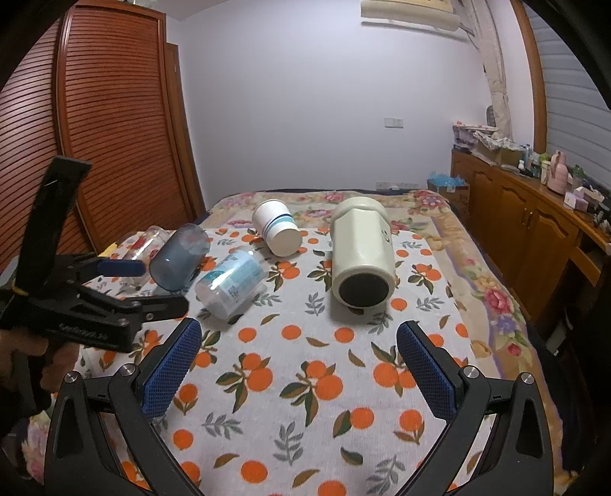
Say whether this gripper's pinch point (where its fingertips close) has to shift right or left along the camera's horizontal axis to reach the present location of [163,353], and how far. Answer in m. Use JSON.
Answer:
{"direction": "left", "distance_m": 0.056}

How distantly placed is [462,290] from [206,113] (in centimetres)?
243.7

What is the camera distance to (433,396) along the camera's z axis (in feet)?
0.22

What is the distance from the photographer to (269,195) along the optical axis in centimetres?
140.6

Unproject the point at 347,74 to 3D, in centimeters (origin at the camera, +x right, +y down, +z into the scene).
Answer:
(41.5, -152.8, 154.9)

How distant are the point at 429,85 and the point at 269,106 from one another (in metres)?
1.48

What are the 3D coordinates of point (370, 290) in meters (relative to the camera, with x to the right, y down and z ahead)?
(0.076, 0.039, 0.240)

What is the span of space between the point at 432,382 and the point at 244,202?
136.9 centimetres

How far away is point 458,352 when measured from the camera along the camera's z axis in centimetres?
18.8

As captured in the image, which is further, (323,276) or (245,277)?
(323,276)

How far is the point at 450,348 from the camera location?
195 millimetres

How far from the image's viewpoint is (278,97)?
5.745 feet

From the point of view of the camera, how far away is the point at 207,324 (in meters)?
0.26

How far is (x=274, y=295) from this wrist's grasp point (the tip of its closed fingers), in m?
0.17

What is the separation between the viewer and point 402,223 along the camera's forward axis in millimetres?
1011

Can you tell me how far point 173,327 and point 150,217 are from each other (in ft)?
3.28

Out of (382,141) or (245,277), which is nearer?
(245,277)

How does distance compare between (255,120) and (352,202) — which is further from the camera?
(255,120)

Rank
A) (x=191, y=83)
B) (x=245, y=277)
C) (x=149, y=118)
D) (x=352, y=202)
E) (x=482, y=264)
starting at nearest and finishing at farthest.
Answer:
(x=245, y=277) < (x=352, y=202) < (x=482, y=264) < (x=149, y=118) < (x=191, y=83)

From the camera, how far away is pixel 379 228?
268mm

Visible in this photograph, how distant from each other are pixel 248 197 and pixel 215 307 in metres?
1.25

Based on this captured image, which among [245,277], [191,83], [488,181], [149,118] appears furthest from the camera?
[191,83]

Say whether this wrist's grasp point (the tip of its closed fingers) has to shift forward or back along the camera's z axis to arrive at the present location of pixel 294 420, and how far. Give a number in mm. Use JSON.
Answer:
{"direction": "forward", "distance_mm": 32}

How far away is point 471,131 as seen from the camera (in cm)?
130.0

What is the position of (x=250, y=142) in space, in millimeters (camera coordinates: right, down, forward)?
(-459, -1058, 2025)

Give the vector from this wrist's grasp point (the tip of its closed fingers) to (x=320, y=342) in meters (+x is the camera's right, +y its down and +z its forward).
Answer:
(0.021, 0.055, 0.101)

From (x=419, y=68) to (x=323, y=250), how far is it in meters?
2.15
